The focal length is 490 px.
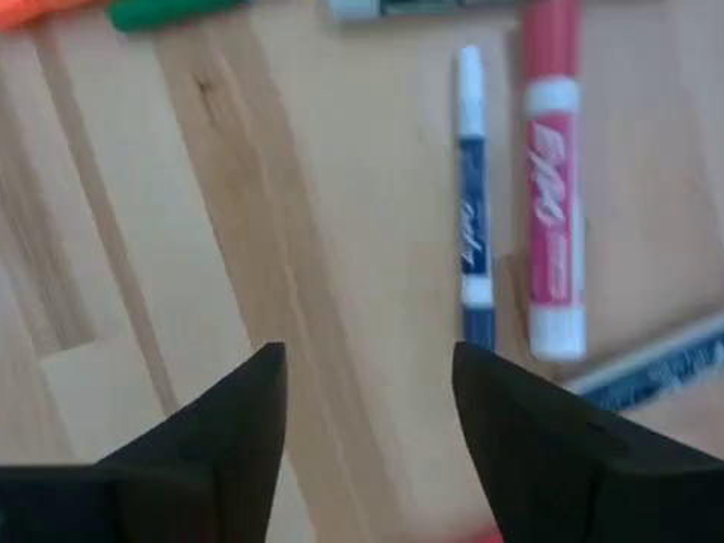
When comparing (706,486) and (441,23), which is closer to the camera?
(706,486)

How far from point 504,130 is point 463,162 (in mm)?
20

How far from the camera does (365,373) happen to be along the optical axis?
0.189 m

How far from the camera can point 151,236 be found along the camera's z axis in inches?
7.17

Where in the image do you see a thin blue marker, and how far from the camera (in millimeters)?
(472, 211), 173 millimeters

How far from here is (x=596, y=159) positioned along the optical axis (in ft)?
0.589

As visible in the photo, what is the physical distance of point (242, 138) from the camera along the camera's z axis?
0.585 feet

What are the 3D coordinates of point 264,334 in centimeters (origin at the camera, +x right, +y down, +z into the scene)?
(-3.8, 2.4, 18.7)

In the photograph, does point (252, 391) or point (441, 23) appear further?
point (441, 23)

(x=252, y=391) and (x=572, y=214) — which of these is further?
(x=572, y=214)

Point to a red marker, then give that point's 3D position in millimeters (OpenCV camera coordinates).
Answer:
(551, 227), at (63, -15, 169)

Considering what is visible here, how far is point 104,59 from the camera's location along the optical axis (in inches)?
6.86

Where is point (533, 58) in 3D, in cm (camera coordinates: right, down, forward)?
(5.6, -7.0, 16.6)

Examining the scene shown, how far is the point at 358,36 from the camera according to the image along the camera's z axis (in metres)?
0.174

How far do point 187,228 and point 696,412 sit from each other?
0.203m

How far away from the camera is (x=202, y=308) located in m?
0.186

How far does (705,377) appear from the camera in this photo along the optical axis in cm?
17.3

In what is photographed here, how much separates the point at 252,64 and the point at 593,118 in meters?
0.123

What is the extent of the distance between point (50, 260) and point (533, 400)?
18.4 cm
